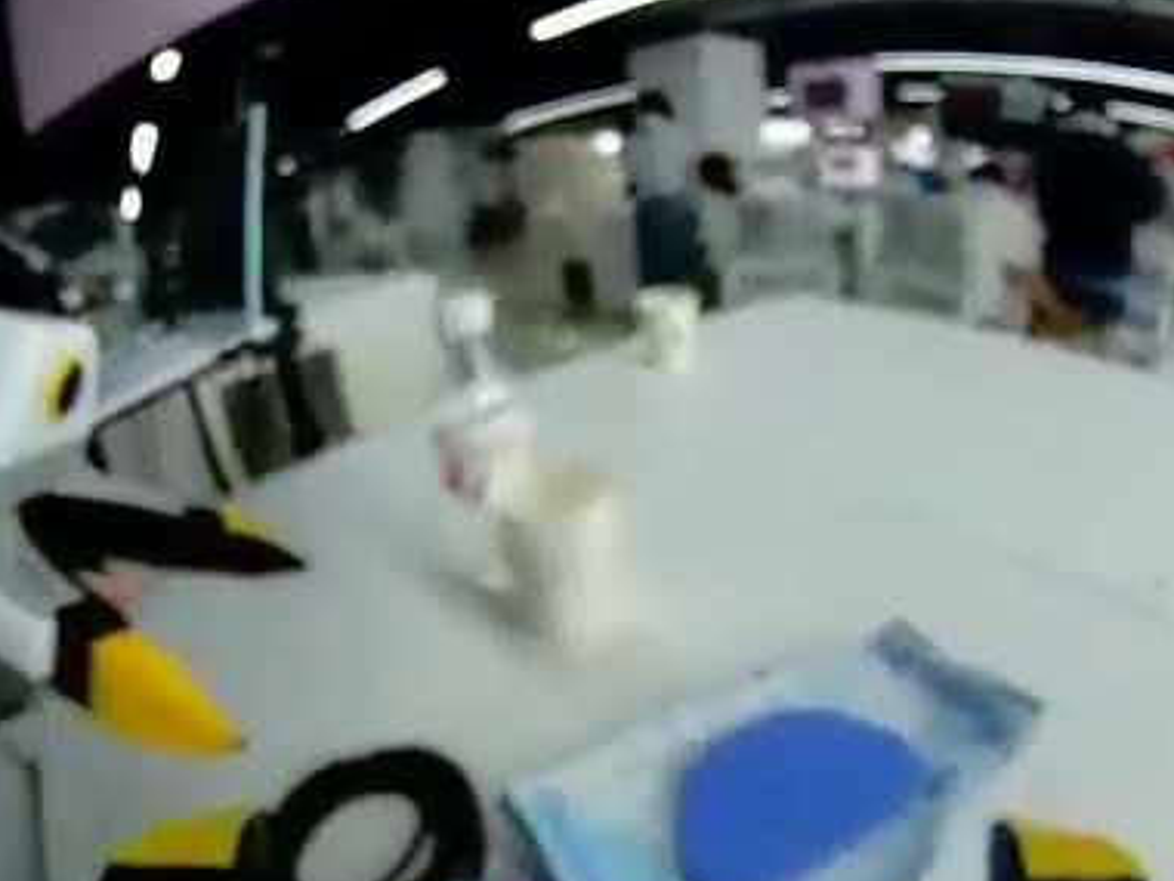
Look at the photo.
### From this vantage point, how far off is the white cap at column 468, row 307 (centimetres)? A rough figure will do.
It's 33 centimetres away.

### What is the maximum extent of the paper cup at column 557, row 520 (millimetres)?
I'd say 101 millimetres.

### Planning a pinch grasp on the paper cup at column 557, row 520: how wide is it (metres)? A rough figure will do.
Around 0.06 metres across.

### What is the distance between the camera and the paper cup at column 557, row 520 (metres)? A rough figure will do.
Its depth is about 0.32 metres.

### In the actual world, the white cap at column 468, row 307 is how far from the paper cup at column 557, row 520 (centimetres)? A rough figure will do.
~13 centimetres

